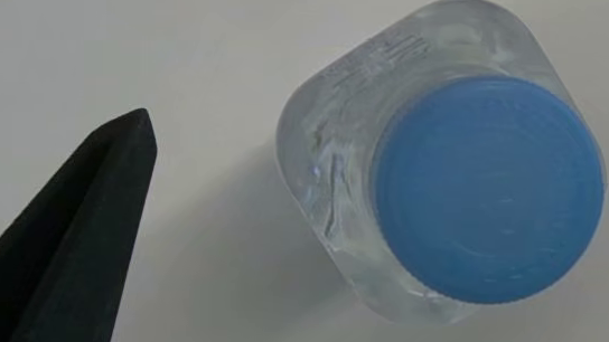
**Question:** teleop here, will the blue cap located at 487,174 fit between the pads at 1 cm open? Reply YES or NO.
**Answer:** NO

